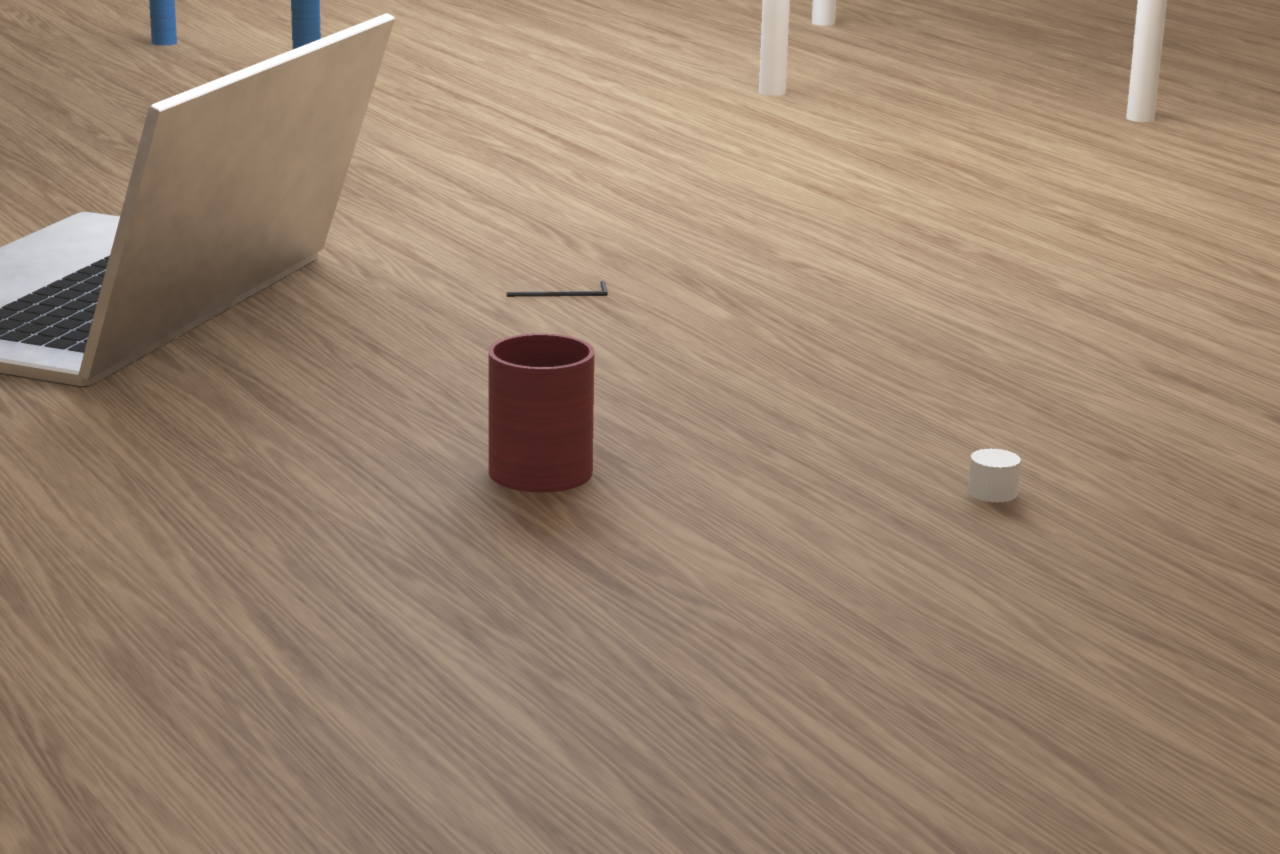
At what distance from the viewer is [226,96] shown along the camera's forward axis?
1539mm

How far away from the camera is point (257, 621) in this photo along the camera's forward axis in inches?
48.59

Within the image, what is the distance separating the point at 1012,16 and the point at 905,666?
1.772 meters

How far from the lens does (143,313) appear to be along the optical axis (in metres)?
1.582

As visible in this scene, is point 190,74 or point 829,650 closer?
point 829,650

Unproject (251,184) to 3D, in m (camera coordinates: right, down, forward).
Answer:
(-0.278, -0.174, 1.647)

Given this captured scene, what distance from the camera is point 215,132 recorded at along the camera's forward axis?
1550 mm

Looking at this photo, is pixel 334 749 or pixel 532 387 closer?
pixel 334 749

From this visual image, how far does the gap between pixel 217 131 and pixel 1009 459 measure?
1.885 ft

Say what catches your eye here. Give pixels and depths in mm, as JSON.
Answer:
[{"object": "cap", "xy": [994, 475], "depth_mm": 1401}, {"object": "mug", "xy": [540, 412], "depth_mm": 1387}]

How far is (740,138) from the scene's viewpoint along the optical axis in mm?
2233

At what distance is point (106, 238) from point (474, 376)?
0.412 meters

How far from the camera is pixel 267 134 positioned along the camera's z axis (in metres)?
1.631

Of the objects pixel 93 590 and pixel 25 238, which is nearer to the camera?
pixel 93 590

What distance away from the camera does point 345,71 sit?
5.602ft

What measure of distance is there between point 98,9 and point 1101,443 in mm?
1645

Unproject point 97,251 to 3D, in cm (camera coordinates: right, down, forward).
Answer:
(-42.6, -13.8, 180.6)

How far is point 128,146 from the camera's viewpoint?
2.155 m
